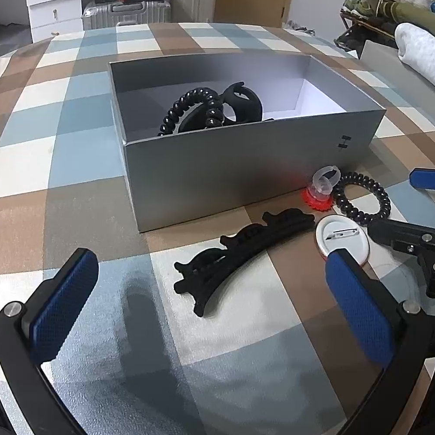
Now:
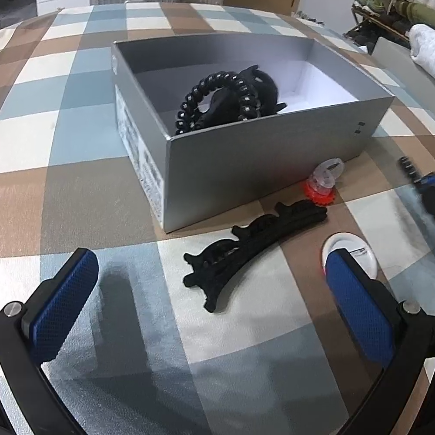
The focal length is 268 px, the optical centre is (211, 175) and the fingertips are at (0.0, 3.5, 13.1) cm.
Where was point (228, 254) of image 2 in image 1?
[216, 262]
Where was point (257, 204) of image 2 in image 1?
[243, 212]
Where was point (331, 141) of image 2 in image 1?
[316, 151]
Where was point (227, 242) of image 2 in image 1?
[215, 250]
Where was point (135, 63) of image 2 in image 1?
[120, 82]
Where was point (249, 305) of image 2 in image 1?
[238, 308]
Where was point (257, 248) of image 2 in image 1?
[245, 255]
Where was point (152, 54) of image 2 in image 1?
[139, 73]
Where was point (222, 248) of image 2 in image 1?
[210, 256]
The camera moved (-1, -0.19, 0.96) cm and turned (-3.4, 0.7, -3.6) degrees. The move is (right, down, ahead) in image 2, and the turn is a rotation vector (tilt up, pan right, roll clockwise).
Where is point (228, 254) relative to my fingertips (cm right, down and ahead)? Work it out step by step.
In image 1: (216, 262)
Lens distortion: small
Without the rotation = (216, 262) rotated by (3.4, -0.7, 3.6) degrees = (208, 245)
Parallax in x = 208 - 228 = -20 px
Pixels from centre = 208 - 211 = -3 px
Depth = (focal length * move right - pixels from centre * move ahead) / parallax = (268 * (-1) - (-3) * 0.96) / (-20) = (-268 - (-2.88)) / (-20) = -265.12 / (-20) = 13.3 cm
Right of the camera = (x - centre x) * depth / focal length = (228 - 211) * 13.3 / 268 = 0.8 cm
Down from the camera = (y - centre y) * depth / focal length = (254 - 175) * 13.3 / 268 = 3.9 cm
From the fingertips = (right, down, depth) - fingertips = (0.8, 3.9, 13.3) - (0.0, 3.5, 13.1) = (0.8, 0.4, 0.2) cm
Would closing now pinch that exact spot? yes
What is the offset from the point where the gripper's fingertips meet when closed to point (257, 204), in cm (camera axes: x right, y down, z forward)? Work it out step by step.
In image 1: (243, 212)
Lens distortion: small
Without the rotation = (243, 212) rotated by (3.4, -0.7, 3.6) degrees = (238, 198)
Parallax in x = 238 - 257 = -19 px
Pixels from centre = 238 - 211 = 27 px
Depth = (focal length * move right - pixels from centre * move ahead) / parallax = (268 * (-1) - 27 * 0.96) / (-19) = (-268 - 25.92) / (-19) = -293.92 / (-19) = 15.5 cm
Right of the camera = (x - centre x) * depth / focal length = (257 - 211) * 15.5 / 268 = 2.7 cm
Down from the camera = (y - centre y) * depth / focal length = (204 - 175) * 15.5 / 268 = 1.7 cm
From the fingertips = (right, down, depth) - fingertips = (2.7, 1.7, 15.5) - (0.0, 3.5, 13.1) = (2.7, -1.8, 2.4) cm
Would closing now pinch that exact spot? no
